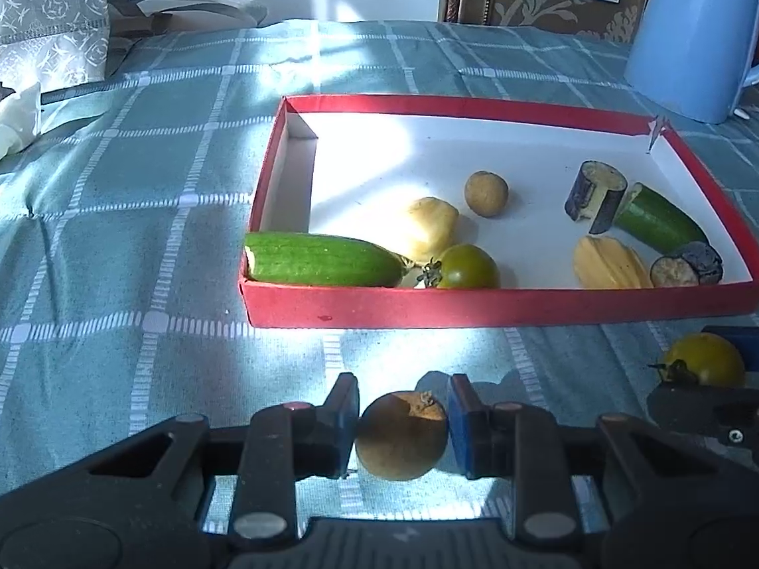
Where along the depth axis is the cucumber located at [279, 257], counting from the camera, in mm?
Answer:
221 mm.
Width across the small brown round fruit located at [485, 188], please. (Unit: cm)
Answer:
My estimate is 2.7 cm.
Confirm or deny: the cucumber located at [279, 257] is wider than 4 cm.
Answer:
no
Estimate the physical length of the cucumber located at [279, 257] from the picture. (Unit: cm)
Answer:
About 7.7 cm.
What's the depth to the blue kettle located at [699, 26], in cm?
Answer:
Around 44.2 cm.
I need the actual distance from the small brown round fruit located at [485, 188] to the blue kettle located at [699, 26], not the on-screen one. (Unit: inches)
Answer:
About 15.5 in, straight-line.
